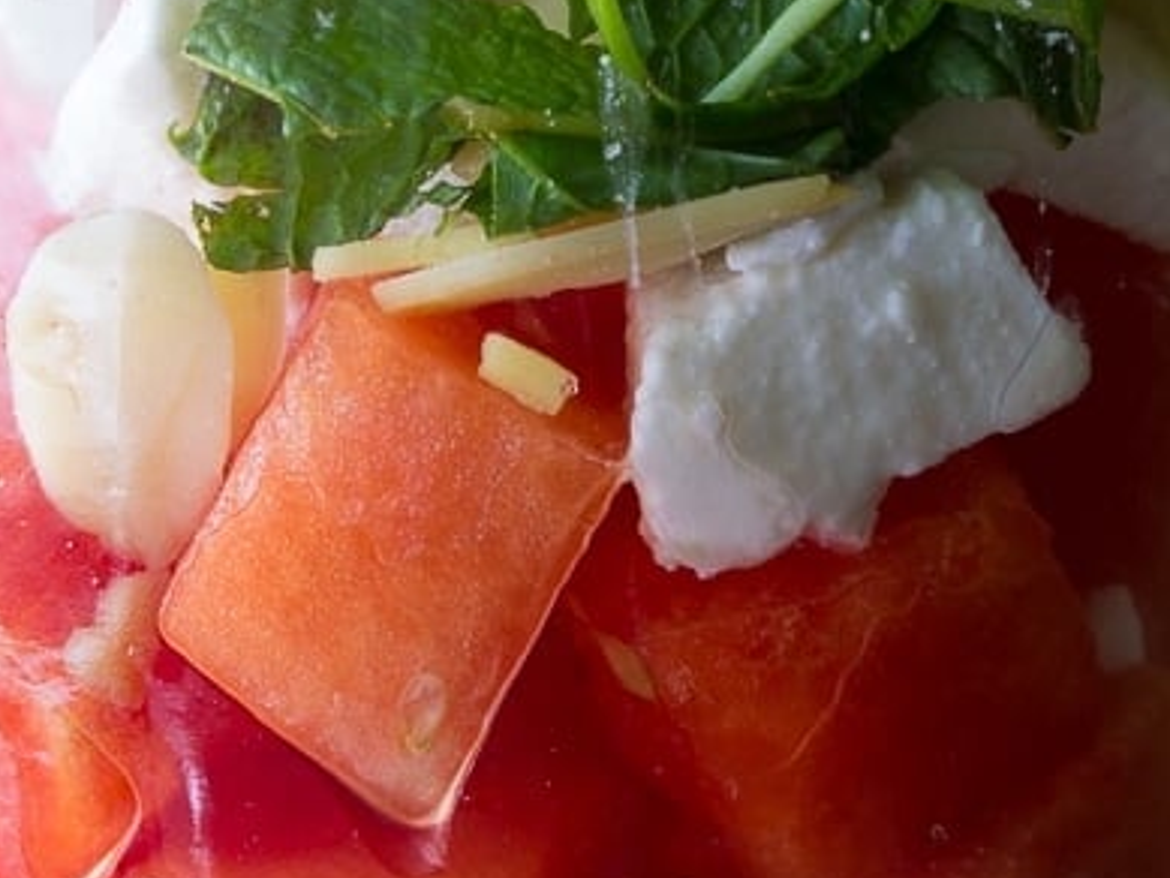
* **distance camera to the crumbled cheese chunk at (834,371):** 0.285m.
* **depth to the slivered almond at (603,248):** 0.287m.
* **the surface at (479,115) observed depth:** 0.287m.
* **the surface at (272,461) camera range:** 0.291m.
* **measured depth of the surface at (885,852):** 0.295m.
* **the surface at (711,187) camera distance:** 0.286m.
